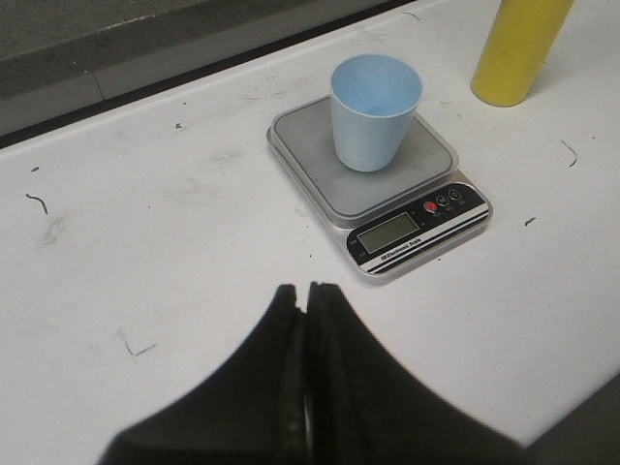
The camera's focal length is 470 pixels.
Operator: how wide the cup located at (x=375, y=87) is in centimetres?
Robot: 6.5
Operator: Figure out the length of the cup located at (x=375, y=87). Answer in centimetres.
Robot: 9.9
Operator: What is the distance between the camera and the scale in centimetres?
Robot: 42.9
